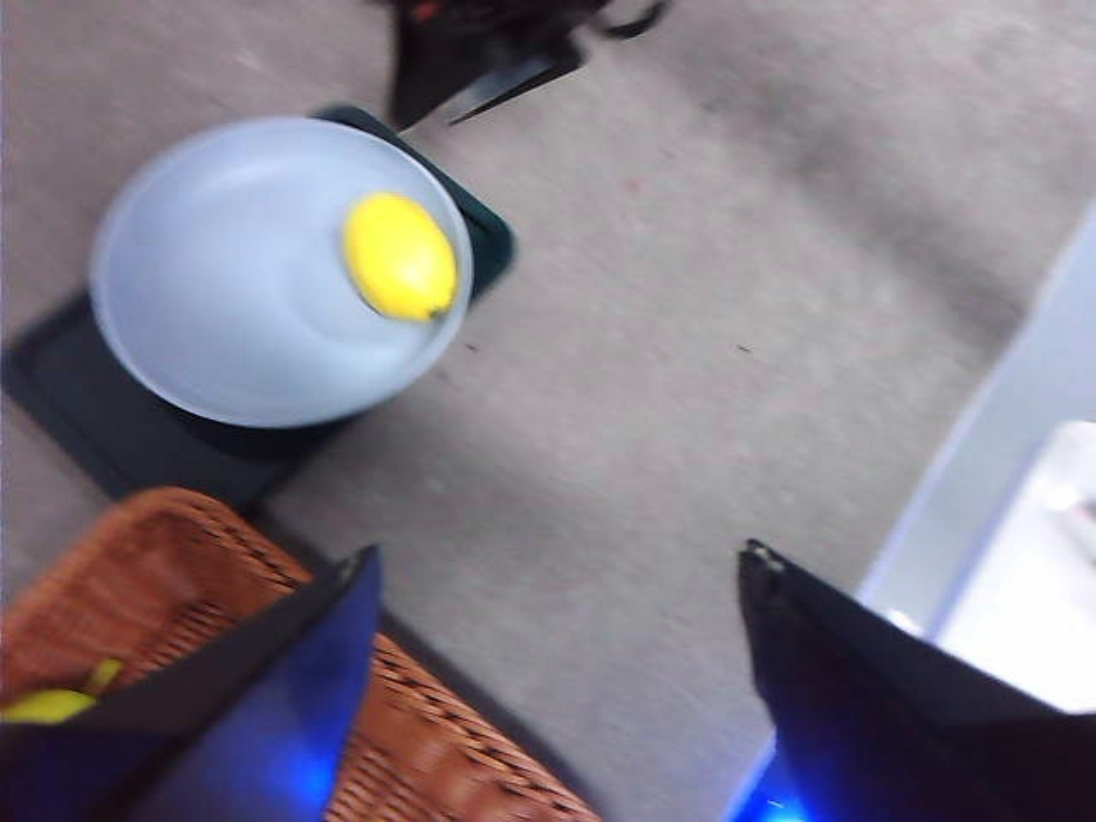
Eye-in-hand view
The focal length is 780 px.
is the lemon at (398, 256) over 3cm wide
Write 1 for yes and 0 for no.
1
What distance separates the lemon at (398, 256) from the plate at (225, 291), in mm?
roughly 116mm
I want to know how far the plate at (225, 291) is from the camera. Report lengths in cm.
roughly 45.9cm
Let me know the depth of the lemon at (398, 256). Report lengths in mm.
roughly 422mm
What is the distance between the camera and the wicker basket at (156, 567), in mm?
roughly 369mm
